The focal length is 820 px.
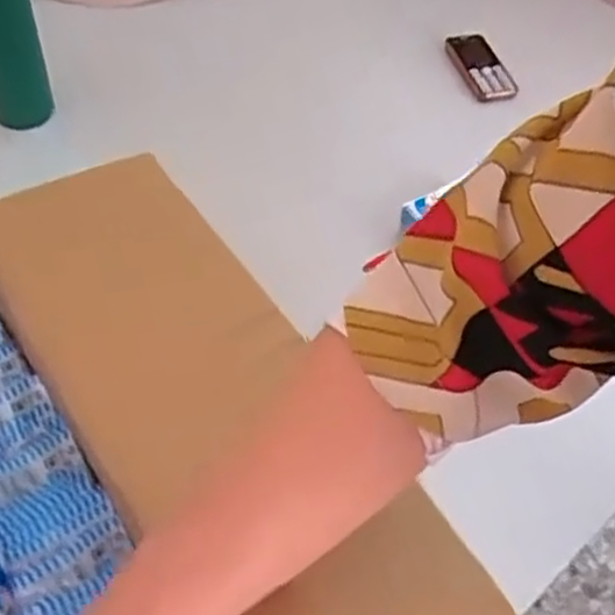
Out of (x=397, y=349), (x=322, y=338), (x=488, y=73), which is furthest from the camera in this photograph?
(x=488, y=73)

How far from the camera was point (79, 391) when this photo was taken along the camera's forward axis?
1.452ft

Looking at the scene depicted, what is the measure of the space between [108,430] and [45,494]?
0.211ft

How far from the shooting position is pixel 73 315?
0.473 metres

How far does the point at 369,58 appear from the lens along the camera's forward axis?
1.637 m

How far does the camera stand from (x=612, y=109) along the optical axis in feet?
0.856

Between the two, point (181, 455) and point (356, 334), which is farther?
point (181, 455)

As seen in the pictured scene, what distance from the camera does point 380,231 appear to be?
1.821 metres

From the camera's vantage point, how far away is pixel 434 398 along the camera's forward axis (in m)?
0.306

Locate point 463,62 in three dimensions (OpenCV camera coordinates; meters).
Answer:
(0.223, -0.351, 1.152)

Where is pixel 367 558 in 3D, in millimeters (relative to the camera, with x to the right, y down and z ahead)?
(29, 120, 402)

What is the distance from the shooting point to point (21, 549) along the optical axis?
43.9 centimetres

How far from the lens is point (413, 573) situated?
15.77 inches

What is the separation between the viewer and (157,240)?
505 millimetres

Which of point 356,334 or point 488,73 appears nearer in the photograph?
point 356,334

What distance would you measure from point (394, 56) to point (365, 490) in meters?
1.474

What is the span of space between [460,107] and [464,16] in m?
0.221

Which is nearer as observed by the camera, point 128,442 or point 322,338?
point 322,338

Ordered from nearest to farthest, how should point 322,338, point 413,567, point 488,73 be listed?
point 322,338 < point 413,567 < point 488,73

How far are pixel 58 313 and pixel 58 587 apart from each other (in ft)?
0.473

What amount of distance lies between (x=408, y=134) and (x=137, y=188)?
130.5cm

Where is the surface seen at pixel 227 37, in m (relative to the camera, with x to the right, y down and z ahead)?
(-0.144, -0.485, 1.466)
